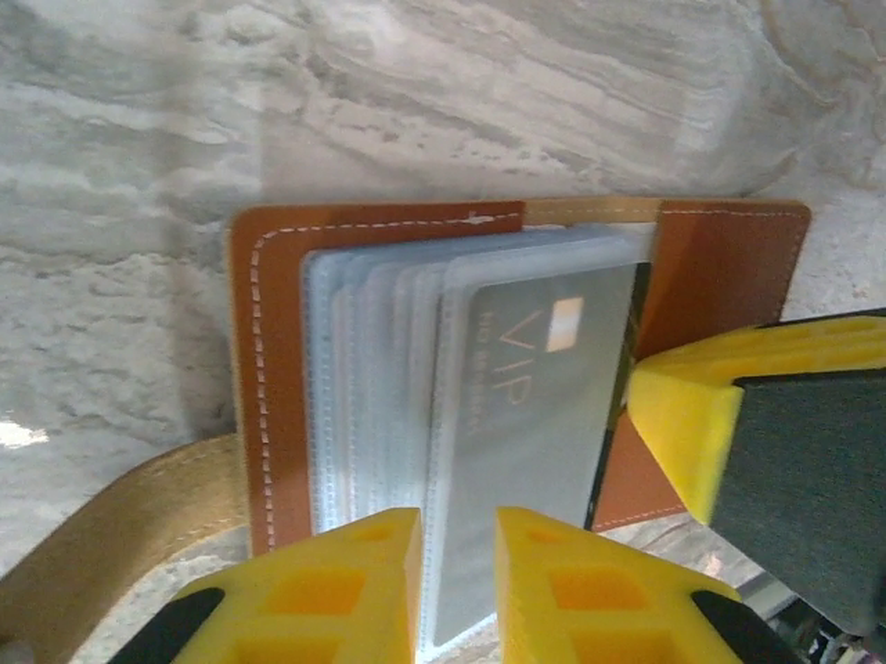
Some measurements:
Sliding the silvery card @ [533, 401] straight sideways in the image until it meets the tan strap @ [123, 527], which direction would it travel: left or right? left
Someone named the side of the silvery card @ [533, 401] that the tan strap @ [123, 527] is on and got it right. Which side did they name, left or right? left
